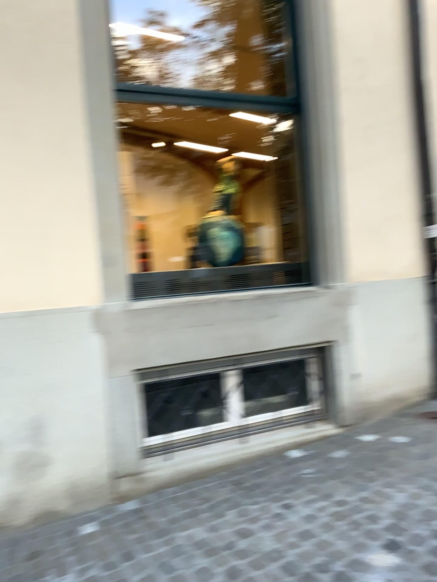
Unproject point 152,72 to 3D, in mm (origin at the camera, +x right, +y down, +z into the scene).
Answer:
(-413, -1346, 3086)

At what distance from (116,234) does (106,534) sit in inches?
64.7

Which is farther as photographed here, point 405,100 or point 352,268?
point 405,100

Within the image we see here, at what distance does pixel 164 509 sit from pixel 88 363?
917 millimetres

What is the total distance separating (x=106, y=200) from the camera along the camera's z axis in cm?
286

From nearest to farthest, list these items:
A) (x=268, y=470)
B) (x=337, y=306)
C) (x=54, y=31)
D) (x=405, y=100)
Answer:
(x=54, y=31) < (x=268, y=470) < (x=337, y=306) < (x=405, y=100)

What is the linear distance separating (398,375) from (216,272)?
1.56m

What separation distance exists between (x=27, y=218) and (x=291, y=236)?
197 centimetres

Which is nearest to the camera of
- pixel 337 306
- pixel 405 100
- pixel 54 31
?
pixel 54 31

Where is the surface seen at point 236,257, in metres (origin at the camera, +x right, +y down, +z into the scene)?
(0.14, -0.21, 3.61)

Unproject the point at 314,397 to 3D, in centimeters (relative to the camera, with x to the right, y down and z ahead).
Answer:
(69, 81, 348)

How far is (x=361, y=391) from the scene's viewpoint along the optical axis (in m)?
3.48

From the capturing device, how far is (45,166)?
274cm

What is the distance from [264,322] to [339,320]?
0.58m

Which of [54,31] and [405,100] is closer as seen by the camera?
[54,31]

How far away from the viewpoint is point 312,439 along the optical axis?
3.34 m

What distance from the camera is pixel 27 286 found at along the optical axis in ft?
8.85

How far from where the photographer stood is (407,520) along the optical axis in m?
2.32

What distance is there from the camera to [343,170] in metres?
3.44

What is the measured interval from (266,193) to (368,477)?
2.09m

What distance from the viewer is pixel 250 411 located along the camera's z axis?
334 centimetres

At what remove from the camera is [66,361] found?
2.76 m

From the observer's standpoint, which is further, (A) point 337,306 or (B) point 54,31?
(A) point 337,306
